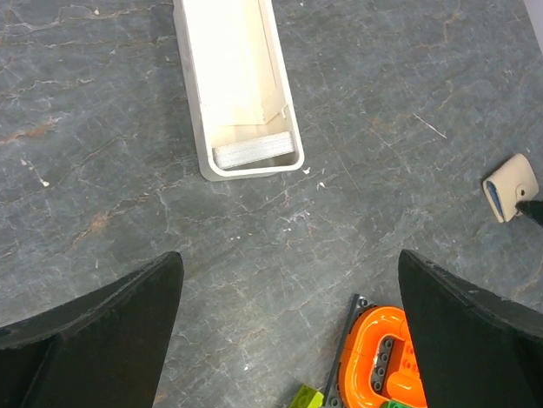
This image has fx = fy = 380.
What is the depth value of the white tray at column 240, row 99? Roughly is fine. 0.43 metres
Lateral shift needed to align the end effector with the white tray? Roughly is fine. left by 0.06 metres
